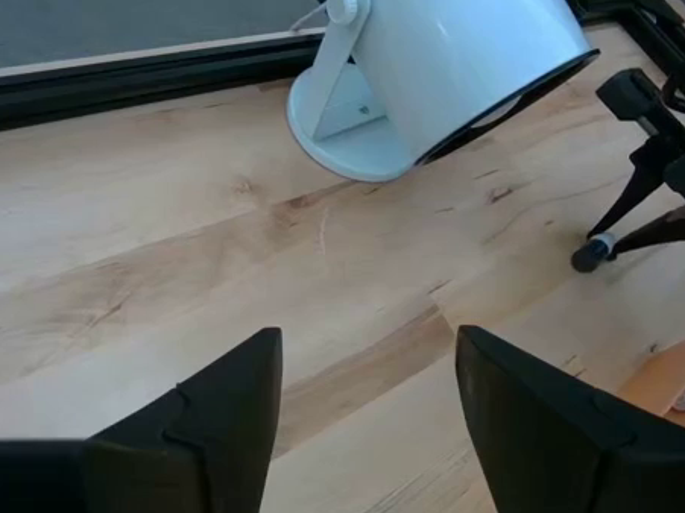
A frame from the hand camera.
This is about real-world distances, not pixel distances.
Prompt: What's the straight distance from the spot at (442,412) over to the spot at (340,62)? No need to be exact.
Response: Best guess: 20 centimetres.

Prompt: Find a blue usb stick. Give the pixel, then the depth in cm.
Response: I can't see the blue usb stick here.

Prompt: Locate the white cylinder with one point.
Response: (448,64)

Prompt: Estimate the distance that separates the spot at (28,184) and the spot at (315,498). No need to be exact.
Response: That's roughly 22 centimetres.

